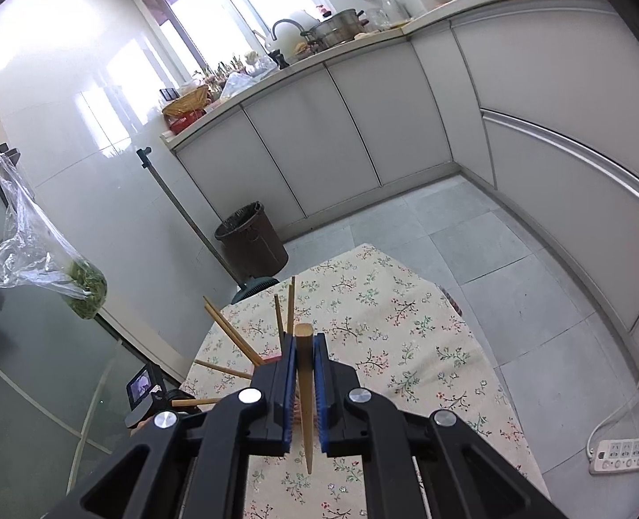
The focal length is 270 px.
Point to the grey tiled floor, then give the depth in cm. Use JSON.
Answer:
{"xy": [479, 258], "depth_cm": 80.1}

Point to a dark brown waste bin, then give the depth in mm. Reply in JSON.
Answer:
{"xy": [250, 242], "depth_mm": 1145}

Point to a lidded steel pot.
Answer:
(336, 25)

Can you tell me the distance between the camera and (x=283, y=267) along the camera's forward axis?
4.229 feet

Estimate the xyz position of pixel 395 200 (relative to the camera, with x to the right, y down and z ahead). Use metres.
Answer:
(0.379, -0.293, 1.304)

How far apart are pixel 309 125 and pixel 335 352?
997 millimetres

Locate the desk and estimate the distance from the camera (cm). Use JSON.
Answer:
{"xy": [399, 337], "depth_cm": 42.7}

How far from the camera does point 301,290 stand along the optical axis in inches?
24.48

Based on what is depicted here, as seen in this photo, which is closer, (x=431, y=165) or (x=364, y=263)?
(x=364, y=263)

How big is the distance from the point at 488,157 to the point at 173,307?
1.259 meters

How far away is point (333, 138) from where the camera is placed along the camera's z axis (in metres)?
1.145

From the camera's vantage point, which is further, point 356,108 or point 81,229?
point 356,108

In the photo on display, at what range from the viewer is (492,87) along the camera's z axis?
56.7cm

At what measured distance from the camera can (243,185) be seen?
1.259 metres

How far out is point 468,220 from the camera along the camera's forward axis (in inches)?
38.01

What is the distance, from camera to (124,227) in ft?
2.381

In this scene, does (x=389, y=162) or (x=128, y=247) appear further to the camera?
(x=389, y=162)

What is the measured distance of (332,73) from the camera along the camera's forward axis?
38.16 inches

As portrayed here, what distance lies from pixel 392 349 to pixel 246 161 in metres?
1.084

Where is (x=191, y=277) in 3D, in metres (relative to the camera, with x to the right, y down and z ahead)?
(-0.499, 0.067, 0.984)

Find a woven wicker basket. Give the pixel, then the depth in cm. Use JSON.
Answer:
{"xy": [186, 104], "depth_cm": 106.6}

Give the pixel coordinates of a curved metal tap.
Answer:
(273, 33)

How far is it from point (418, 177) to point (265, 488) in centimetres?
135.3
